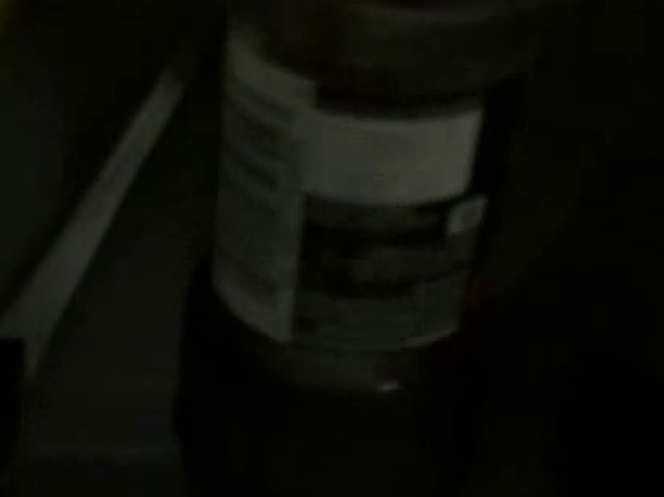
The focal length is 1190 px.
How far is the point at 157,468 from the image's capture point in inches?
7.98

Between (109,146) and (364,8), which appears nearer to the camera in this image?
(364,8)

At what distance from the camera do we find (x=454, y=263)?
147 millimetres

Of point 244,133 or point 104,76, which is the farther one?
point 104,76

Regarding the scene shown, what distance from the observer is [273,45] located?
127 mm

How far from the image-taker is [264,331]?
0.153 m

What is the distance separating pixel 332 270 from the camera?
14.3 cm

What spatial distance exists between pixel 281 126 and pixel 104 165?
0.197 feet

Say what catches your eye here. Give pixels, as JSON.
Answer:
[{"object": "glass bottle", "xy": [354, 208]}]

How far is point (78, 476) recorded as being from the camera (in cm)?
20.1

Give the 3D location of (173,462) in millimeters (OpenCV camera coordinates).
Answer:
(-27, 37, 203)

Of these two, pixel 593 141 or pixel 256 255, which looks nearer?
pixel 256 255

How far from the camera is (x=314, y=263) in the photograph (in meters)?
0.143

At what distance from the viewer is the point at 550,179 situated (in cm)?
19.7

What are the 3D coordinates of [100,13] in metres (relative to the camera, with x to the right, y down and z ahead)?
(-0.034, -0.035, 0.175)

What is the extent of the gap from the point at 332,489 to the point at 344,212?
4.6 centimetres

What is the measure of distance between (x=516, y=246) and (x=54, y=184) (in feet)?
0.244

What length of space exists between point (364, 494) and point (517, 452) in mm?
31
